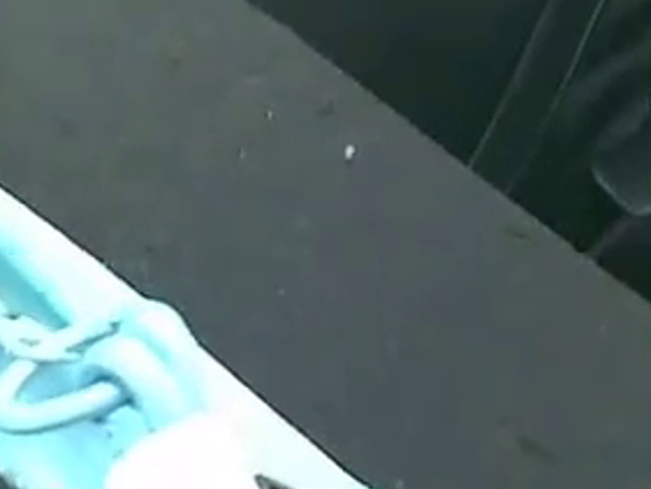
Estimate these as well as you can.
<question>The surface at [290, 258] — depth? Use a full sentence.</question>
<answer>The camera sees the surface at [290, 258] at a depth of 40.0cm.</answer>
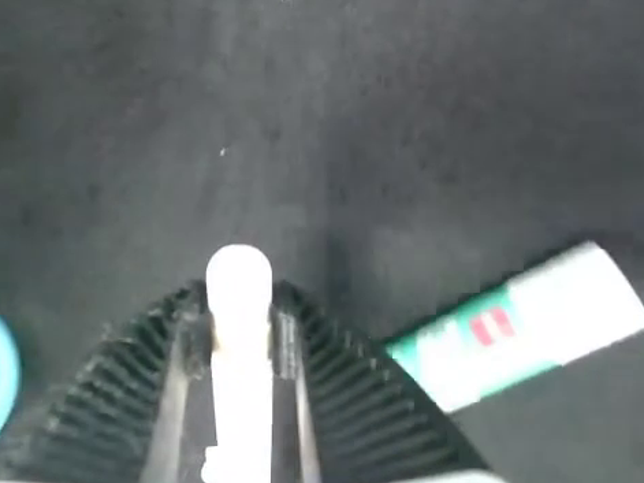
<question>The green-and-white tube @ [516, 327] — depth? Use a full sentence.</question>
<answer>The camera sees the green-and-white tube @ [516, 327] at a depth of 14.7cm.</answer>
